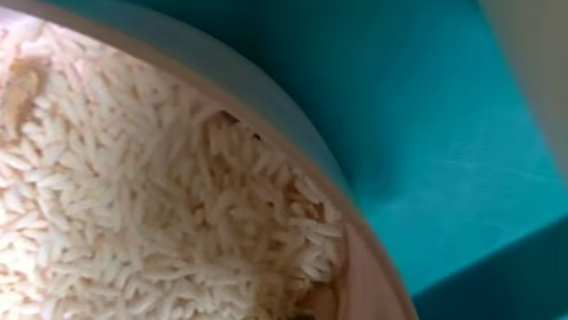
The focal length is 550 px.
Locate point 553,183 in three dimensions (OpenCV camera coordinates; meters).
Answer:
(0.056, 0.005, 0.108)

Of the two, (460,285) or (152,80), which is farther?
(460,285)

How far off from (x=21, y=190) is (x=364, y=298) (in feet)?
0.208

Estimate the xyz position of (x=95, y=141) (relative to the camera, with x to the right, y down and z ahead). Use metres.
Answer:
(-0.032, -0.003, 0.100)

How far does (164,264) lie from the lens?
107 millimetres

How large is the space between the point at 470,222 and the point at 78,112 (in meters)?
0.079

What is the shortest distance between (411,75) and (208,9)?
3.9 centimetres

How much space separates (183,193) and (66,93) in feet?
0.083

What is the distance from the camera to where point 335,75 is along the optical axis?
4.07 inches

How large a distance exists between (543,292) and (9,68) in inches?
4.29

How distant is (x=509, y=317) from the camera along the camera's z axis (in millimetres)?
111

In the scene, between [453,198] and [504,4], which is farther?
[453,198]

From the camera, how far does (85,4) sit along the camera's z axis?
0.324 ft

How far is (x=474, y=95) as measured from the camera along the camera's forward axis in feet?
0.333

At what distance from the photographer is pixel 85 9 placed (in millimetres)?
97

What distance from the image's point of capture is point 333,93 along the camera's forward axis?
105 millimetres

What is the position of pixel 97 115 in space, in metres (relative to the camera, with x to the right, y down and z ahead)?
(-0.031, -0.008, 0.099)

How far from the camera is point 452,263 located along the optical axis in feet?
0.392

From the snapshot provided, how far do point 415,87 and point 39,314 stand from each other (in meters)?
0.084

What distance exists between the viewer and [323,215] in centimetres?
10.1
